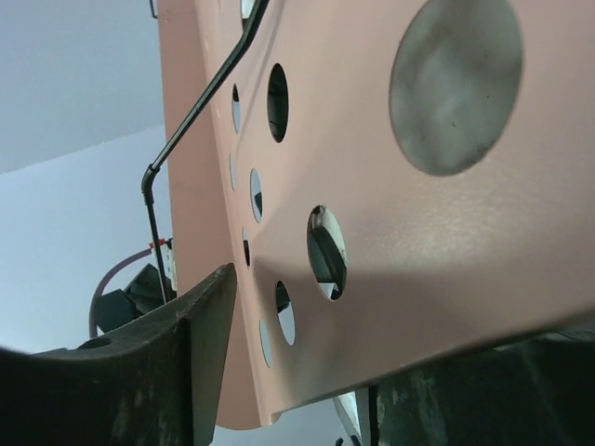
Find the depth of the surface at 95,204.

Its depth is about 33.9 inches.

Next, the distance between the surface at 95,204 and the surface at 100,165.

Around 3.7 inches.

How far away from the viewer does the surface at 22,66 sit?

It's about 21.6 inches away.

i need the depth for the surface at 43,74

The depth is 22.9 inches.

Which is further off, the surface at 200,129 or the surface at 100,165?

The surface at 100,165 is further away.

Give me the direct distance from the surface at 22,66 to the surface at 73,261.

Best guess: 17.8 inches.

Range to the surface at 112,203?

It's roughly 34.0 inches from the lens.

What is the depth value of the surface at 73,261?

About 33.2 inches.

